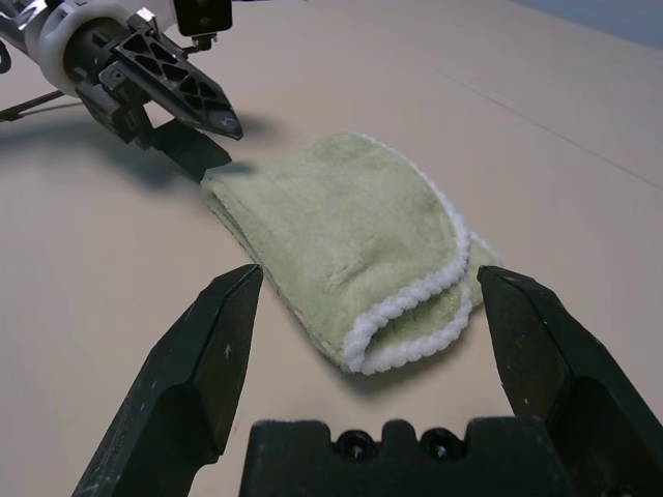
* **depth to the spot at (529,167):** 0.371 meters
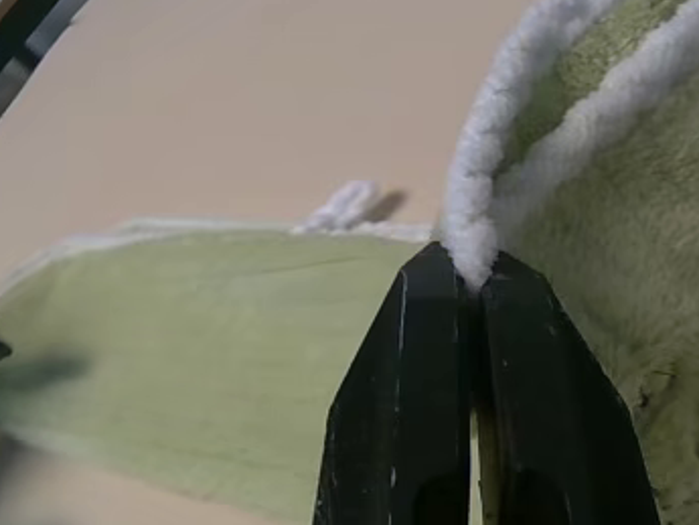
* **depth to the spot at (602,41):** 0.132 meters
